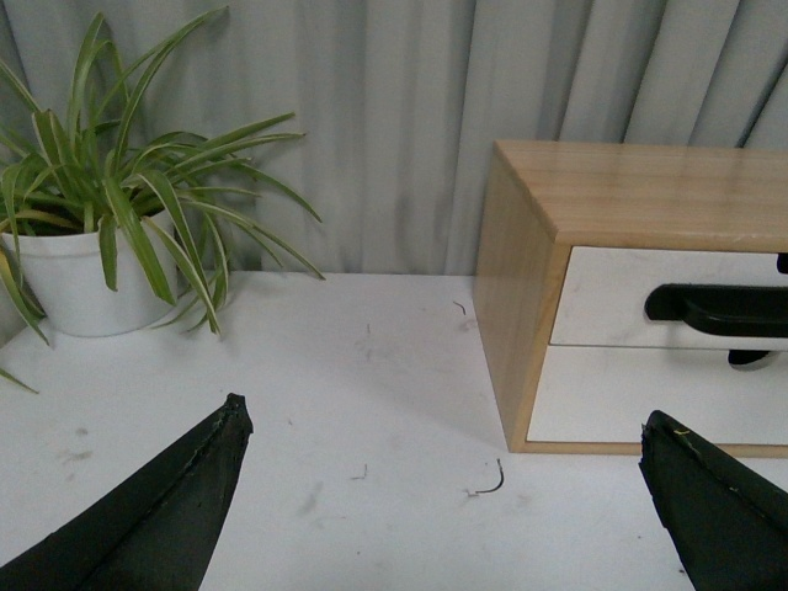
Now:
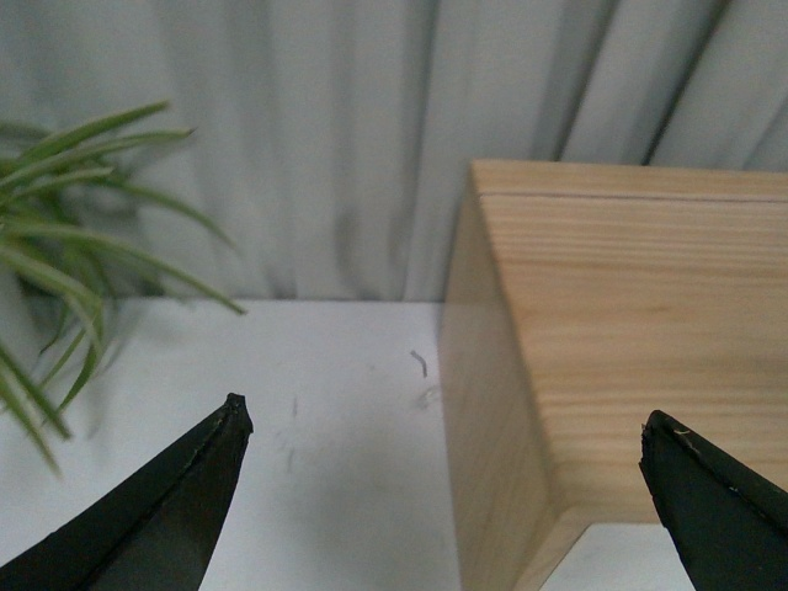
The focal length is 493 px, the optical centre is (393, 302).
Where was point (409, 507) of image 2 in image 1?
[459, 381]
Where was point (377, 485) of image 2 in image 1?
[434, 370]
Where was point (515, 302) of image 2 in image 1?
[526, 181]
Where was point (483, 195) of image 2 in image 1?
[503, 152]
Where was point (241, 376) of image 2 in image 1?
[327, 311]
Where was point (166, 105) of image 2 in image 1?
[292, 115]
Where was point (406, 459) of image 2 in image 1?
[455, 357]
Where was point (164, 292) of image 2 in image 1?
[261, 267]
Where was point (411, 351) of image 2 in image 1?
[453, 301]
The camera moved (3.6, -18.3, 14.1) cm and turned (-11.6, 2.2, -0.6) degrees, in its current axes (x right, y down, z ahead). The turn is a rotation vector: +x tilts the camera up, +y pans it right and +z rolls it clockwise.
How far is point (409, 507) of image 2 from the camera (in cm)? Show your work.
Same point in image 1: (459, 381)
Lens distortion: small
With the camera's turn undone = (459, 381) rotated by (11.6, -2.2, 0.6) degrees = (439, 281)
Shift in y = 281 - 507 = -226 px
Pixels from centre = 281 - 302 = -21 px
Depth = (focal length * move down - pixels from centre * move ahead) / shift = (493 * (-18.3) - (-21) * 14.1) / (-226) = (-9021.9 - (-296.1)) / (-226) = -8725.8 / (-226) = 38.6 cm
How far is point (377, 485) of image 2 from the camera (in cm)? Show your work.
Same point in image 1: (434, 370)
Lens distortion: small
With the camera's turn undone = (434, 370) rotated by (11.6, -2.2, 0.6) degrees = (415, 270)
Shift in y = 270 - 485 = -215 px
Pixels from centre = 270 - 302 = -32 px
Depth = (focal length * move down - pixels from centre * move ahead) / shift = (493 * (-18.3) - (-32) * 14.1) / (-215) = (-9021.9 - (-451.2)) / (-215) = -8570.7 / (-215) = 39.9 cm
